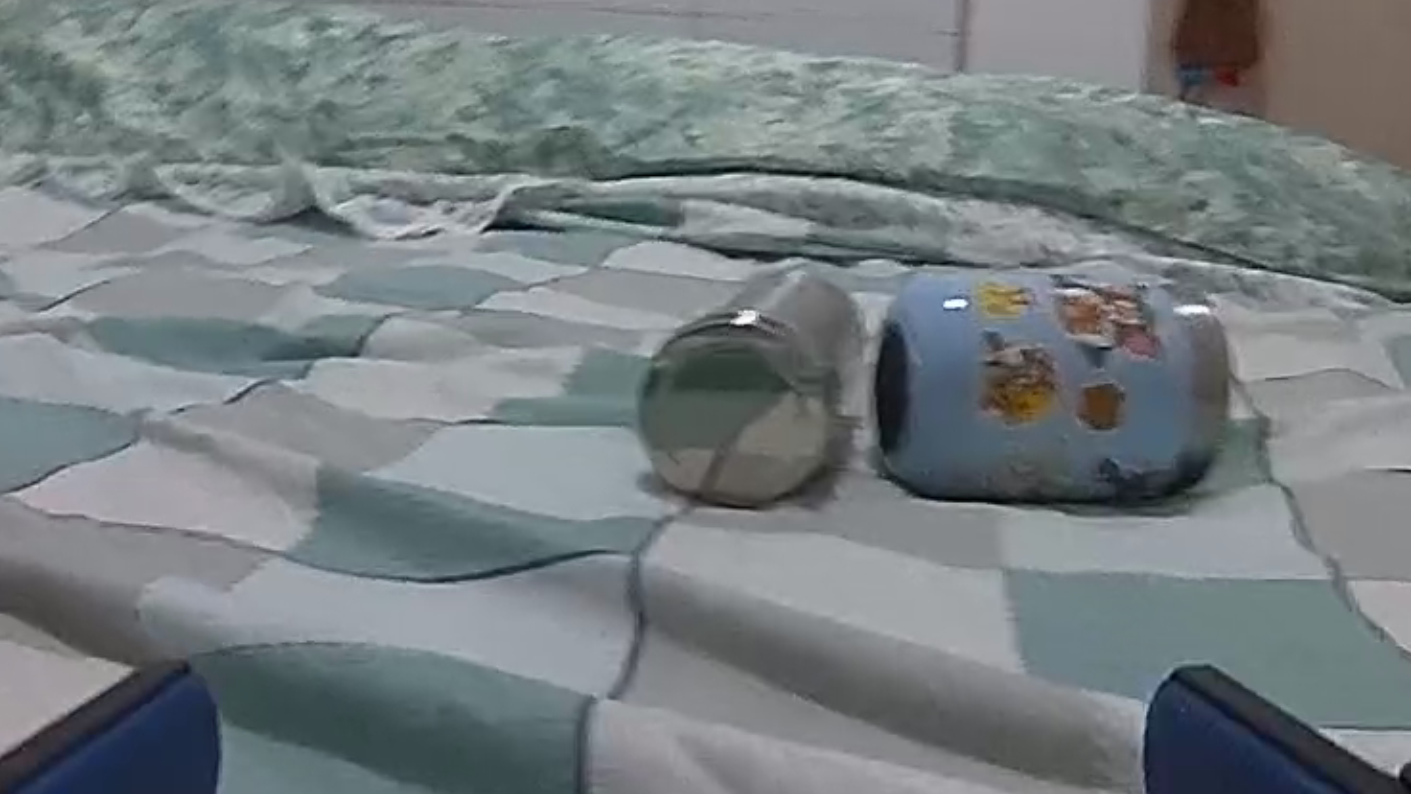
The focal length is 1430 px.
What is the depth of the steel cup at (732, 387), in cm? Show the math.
Real span: about 7.2 cm
Endpoints: (640, 381), (853, 395)
Span in pixels = sqrt((853 - 640)^2 + (395 - 381)^2) = 213 px
Depth = focal length * real span / span in pixels = 1430 * 7.2 / 213 = 48.3 cm
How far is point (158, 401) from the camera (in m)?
0.522
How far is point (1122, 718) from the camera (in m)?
0.262
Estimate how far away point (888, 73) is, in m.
1.197
